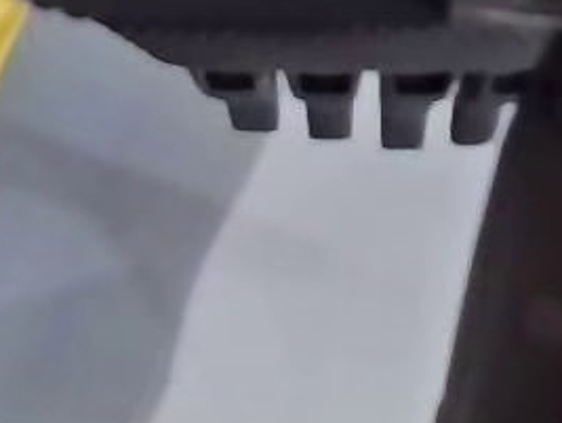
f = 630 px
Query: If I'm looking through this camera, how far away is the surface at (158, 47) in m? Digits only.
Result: 0.067
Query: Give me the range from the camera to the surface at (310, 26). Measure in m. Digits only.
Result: 0.058
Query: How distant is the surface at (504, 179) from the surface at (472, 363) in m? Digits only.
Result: 0.020
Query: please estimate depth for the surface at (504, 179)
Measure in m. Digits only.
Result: 0.062
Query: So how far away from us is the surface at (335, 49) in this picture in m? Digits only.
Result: 0.065
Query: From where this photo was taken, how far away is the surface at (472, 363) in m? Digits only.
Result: 0.065
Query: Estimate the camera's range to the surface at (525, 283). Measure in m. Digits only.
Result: 0.057
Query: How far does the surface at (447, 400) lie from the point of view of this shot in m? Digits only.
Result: 0.072
